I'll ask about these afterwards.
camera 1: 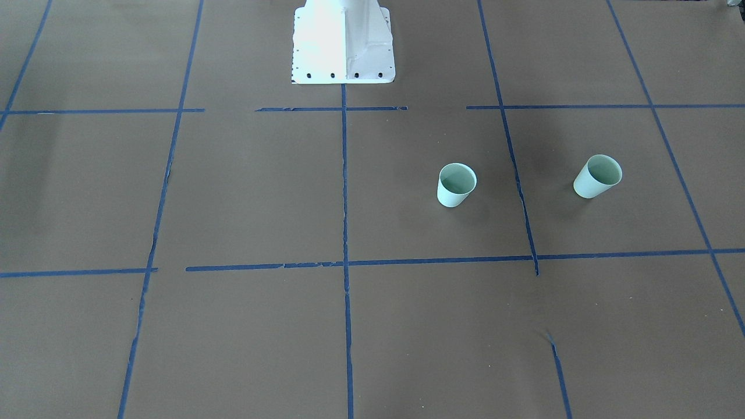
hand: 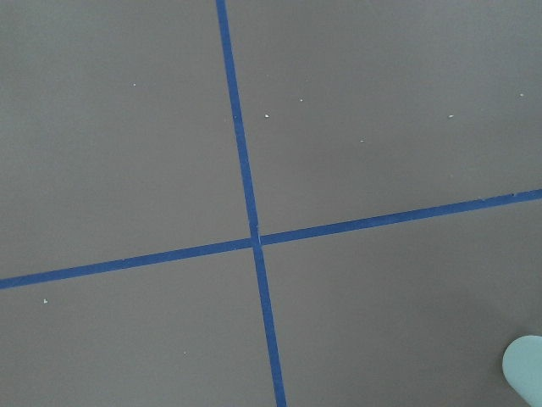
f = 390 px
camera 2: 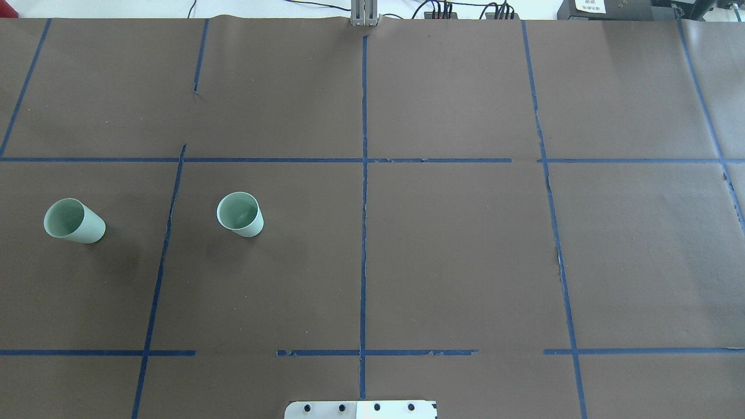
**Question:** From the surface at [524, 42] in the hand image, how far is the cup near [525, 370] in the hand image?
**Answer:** Close to 328 millimetres.

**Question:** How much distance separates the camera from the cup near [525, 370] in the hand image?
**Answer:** 354 millimetres from the camera.

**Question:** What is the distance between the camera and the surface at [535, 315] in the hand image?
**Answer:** The depth is 391 millimetres.

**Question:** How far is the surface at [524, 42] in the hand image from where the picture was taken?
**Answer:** 412 millimetres from the camera.

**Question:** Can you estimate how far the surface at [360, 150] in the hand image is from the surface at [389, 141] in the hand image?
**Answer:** ~32 millimetres

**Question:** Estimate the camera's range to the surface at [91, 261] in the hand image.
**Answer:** Roughly 407 millimetres from the viewpoint.

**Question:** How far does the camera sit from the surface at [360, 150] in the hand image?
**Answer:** Roughly 409 millimetres.

